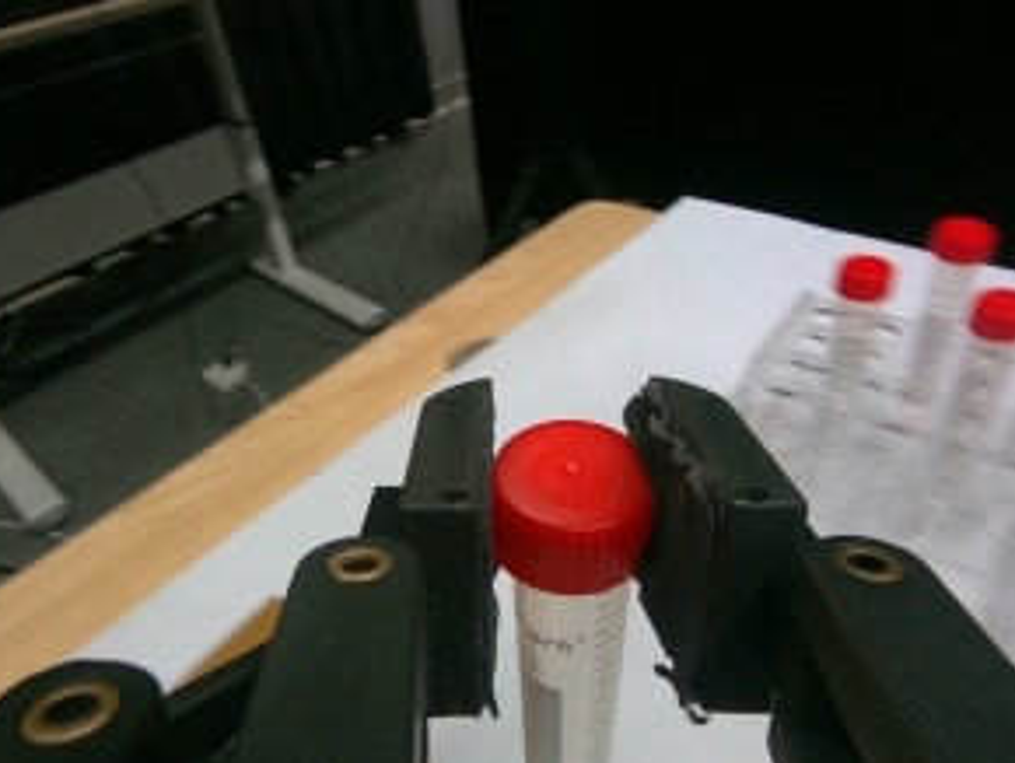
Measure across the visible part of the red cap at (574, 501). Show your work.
Actual size ≈ 2.1 cm
Edge pixels: (574, 421), (574, 593)
Apparent size = 593 - 421 = 172 px
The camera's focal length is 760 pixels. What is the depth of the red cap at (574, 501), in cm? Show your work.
Depth = focal length × actual size / apparent size = 760 × 2.1 / 172 = 9.3 cm
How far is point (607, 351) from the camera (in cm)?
48.3
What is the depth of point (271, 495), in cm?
44.4
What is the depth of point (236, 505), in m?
0.44
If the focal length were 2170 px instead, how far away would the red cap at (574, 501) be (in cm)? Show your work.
Depth = focal length × actual size / apparent size = 2170 × 2.1 / 172 = 26.5 cm
